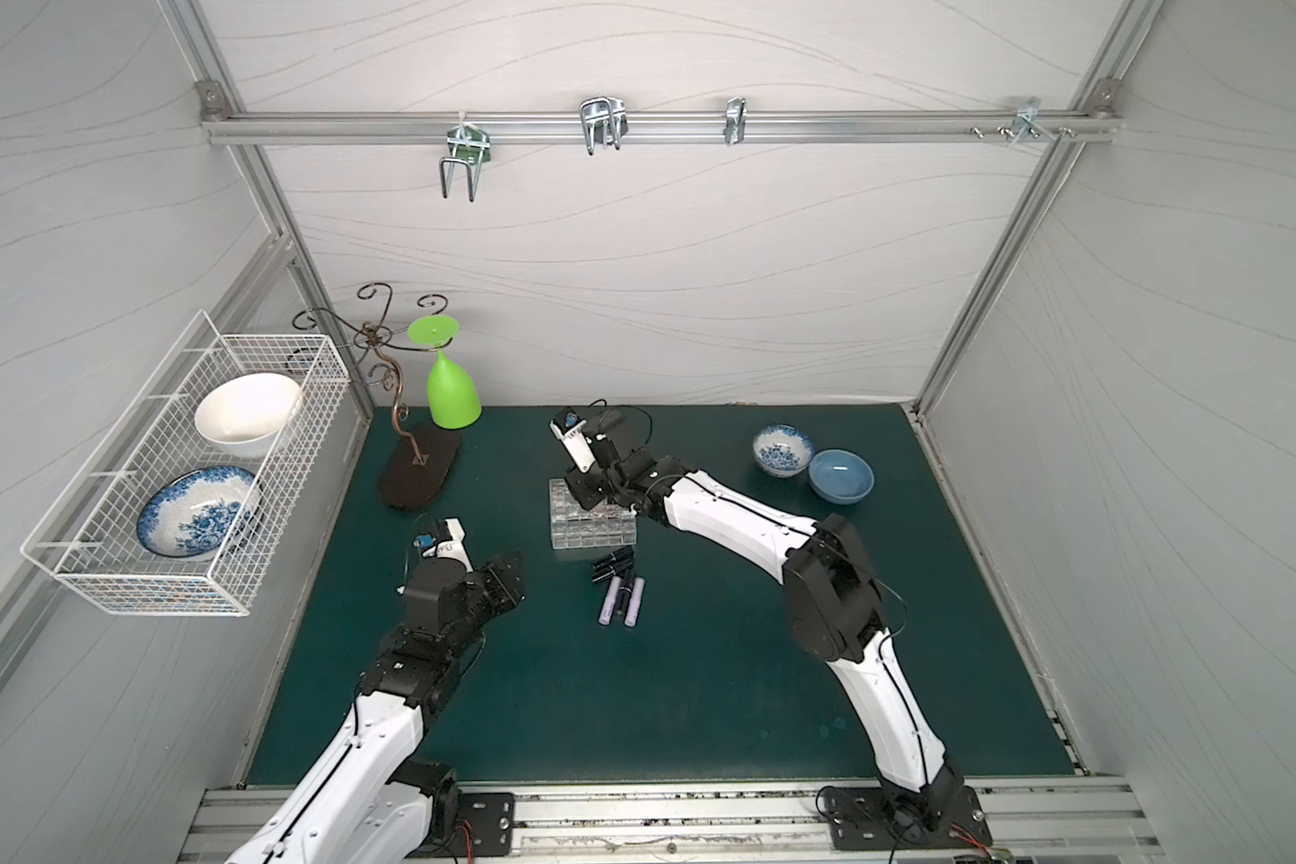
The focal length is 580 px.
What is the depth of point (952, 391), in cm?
121.5
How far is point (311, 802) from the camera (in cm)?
46.3
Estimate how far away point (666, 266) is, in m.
1.02
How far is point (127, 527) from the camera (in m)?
0.62
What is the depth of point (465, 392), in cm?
94.4
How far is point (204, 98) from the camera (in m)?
0.78
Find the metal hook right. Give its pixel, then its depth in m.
(1026, 117), 0.788 m
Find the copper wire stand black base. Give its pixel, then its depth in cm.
(414, 473), 111.1 cm
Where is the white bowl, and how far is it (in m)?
(260, 405), 0.736 m
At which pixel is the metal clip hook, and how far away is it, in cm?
(735, 125), 80.0 cm
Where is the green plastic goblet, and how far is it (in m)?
(453, 402), 0.936 m
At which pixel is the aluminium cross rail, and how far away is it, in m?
(1087, 122), 0.809 m
